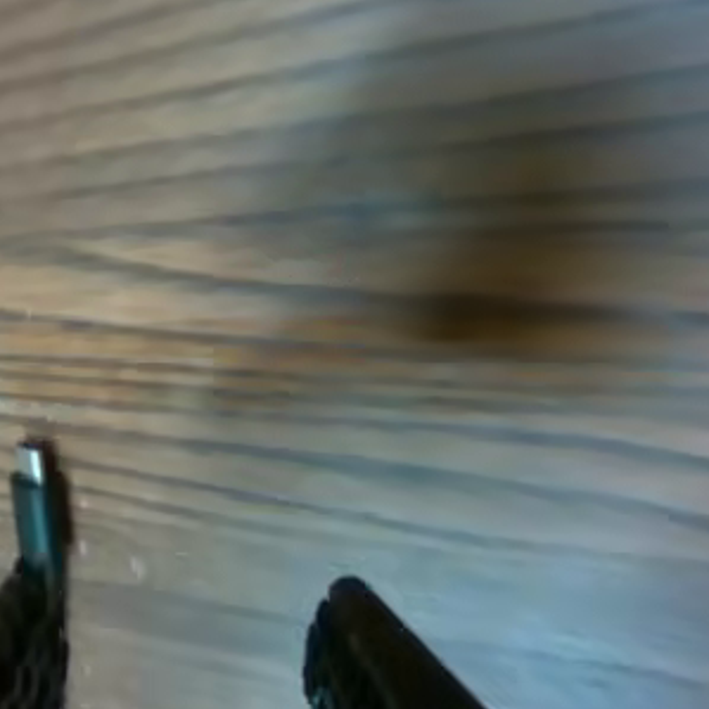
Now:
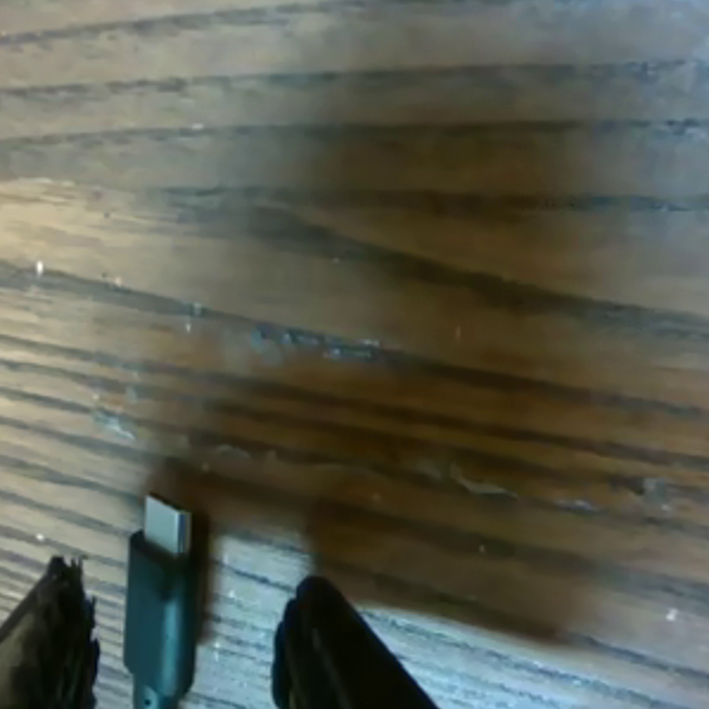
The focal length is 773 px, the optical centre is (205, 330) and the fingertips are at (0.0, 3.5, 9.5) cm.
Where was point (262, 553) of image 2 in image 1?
[96, 475]
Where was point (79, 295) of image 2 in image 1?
out of view
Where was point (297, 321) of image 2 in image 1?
[89, 315]
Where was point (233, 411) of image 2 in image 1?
[62, 380]
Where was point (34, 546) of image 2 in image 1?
out of view
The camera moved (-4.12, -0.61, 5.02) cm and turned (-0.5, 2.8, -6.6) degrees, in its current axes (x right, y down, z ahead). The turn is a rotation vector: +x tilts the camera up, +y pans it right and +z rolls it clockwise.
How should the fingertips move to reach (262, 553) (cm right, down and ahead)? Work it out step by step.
Match in image 1: (96, 475)
Lens distortion: small
Corrected for the turn = (96, 475) rotated by (0.5, -2.8, 6.6) degrees = (42, 454)
Shift in x = 42 − 262 = -220 px
Pixels from centre = 42 − 205 = -163 px
Depth = (focal length × move right − pixels from centre × move ahead) / shift = (773 × (-4.12) − (-163) × 5.02) / (-220) = (-3184.76 − (-818.26)) / (-220) = -2366.5 / (-220) = 10.8 cm
Right of the camera = (x − centre x) × depth / focal length = (262 − 205) × 10.8 / 773 = 0.8 cm
Down from the camera = (y − centre y) × depth / focal length = (553 − 330) × 10.8 / 773 = 3.1 cm
Offset = (right, down, depth) − fingertips = (0.8, 3.1, 10.8) − (0.0, 3.5, 9.5) = (0.8, -0.4, 1.3) cm
Between the fingers? maybe
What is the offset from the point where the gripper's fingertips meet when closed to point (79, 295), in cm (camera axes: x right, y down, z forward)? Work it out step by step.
Match in image 1: out of view, so can't triangulate
Depth by eye ≈ 10.9 cm
Right of the camera = (x − centre x) × depth / focal length = (79 − 205) × 10.9 / 773 = -1.8 cm
Down from the camera = (y − centre y) × depth / focal length = (295 − 330) × 10.9 / 773 = -0.5 cm
Offset = (right, down, depth) − fingertips = (-1.8, -0.5, 10.9) − (0.0, 3.5, 9.5) = (-1.8, -4.0, 1.4) cm
Between the fingers? no
